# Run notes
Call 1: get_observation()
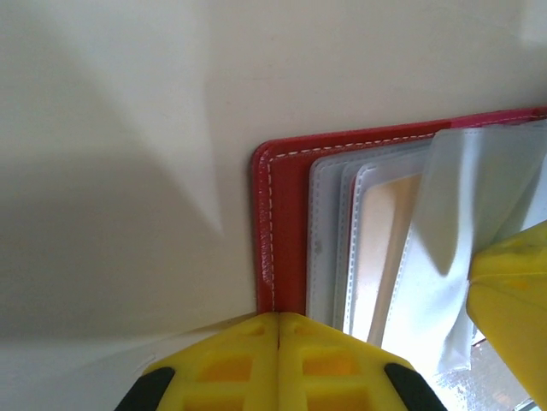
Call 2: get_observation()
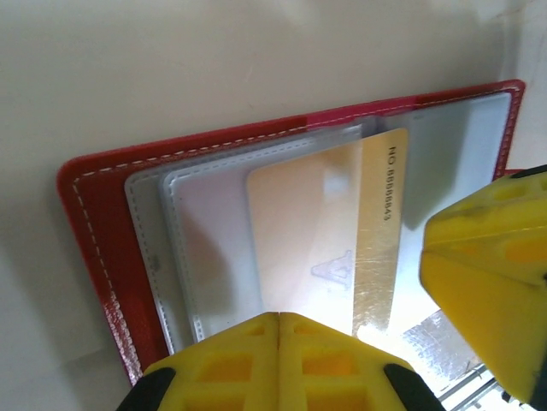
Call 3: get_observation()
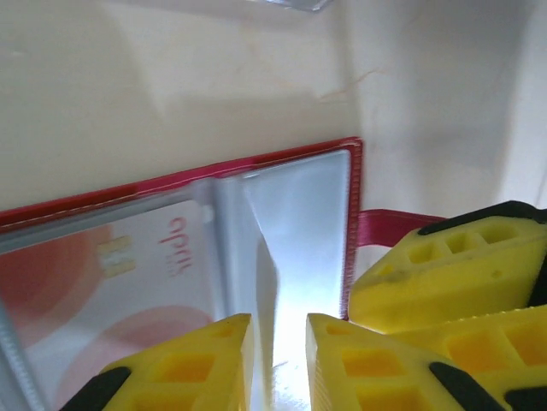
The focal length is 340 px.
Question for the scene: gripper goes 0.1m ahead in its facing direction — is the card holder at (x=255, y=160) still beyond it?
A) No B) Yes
A
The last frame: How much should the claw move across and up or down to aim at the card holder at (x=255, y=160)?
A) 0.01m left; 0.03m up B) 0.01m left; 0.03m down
A
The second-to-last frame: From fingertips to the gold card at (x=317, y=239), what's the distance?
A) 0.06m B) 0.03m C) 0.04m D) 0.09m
B
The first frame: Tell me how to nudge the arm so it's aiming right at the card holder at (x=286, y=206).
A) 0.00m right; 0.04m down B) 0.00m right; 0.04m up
B
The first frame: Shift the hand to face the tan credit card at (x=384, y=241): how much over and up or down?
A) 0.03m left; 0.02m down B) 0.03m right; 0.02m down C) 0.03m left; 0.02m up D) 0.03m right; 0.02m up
D
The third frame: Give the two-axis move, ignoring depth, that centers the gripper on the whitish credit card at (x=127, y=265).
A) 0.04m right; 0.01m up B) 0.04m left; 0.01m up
B
